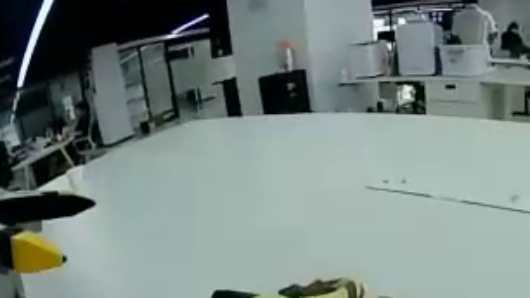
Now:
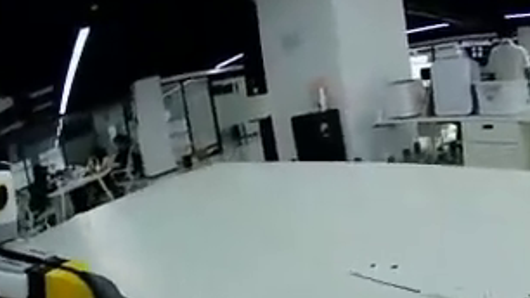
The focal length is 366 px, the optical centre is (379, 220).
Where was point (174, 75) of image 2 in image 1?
[131, 41]
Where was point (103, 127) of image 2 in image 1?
[58, 98]
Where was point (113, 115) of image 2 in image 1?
[69, 85]
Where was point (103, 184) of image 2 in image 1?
[65, 153]
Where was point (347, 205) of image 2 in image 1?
[344, 144]
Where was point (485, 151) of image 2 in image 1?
[447, 109]
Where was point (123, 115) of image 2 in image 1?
[80, 84]
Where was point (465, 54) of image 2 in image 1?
[428, 18]
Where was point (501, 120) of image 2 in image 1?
[463, 81]
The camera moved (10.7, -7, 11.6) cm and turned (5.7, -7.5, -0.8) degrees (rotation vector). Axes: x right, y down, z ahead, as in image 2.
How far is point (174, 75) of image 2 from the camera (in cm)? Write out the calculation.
Same point in image 1: (131, 41)
Lens distortion: too large to triangulate
Depth: about 538.8 cm
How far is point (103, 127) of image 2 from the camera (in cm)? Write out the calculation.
Same point in image 1: (58, 98)
Lens distortion: too large to triangulate
Depth: about 478.1 cm
